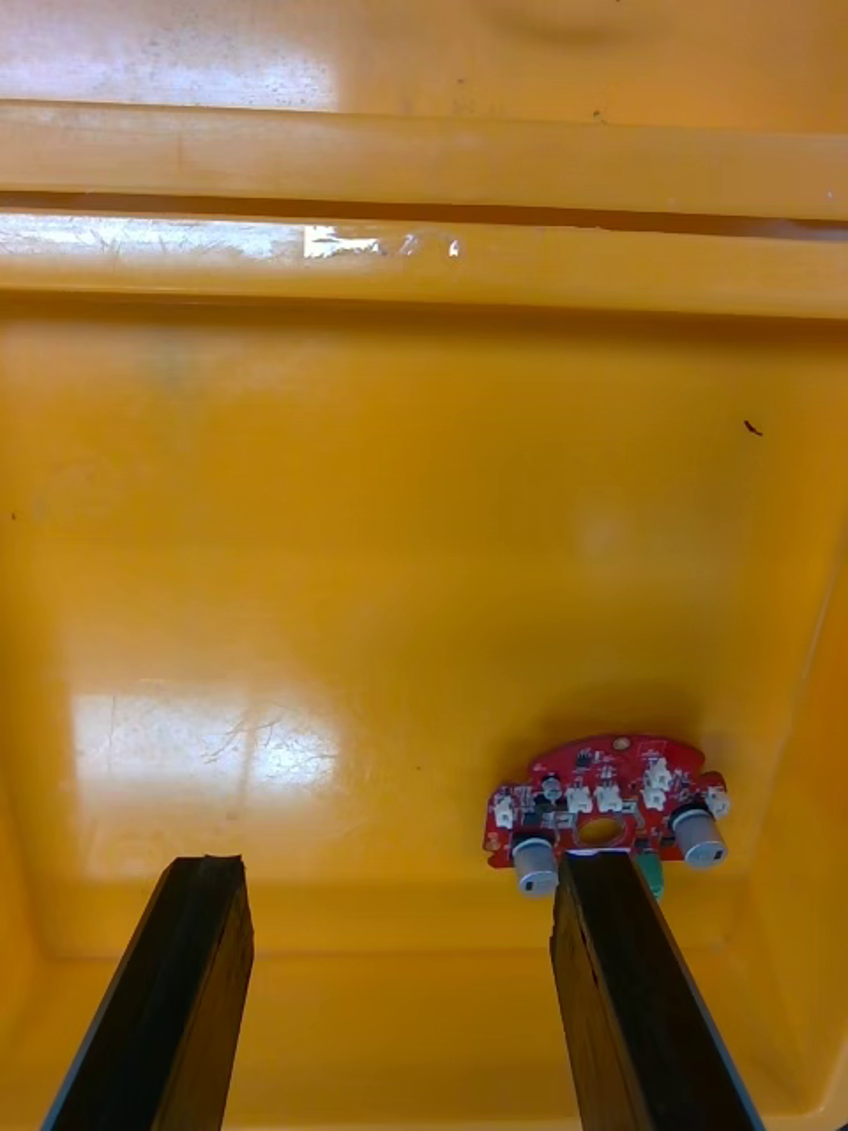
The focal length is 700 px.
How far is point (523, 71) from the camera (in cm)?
18.4
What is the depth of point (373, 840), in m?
0.276
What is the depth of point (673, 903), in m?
0.297
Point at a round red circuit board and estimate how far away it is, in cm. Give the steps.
Pixel: (610, 804)
Edge pixels: (485, 830), (727, 789)
Size in pixels = sqrt((727 - 485)**2 + (830 - 789)**2) = 245 px
True size ~ 9.3 cm
Distance = focal length * true size / size in pixels = 700 * 9.3 / 245 = 26.6 cm
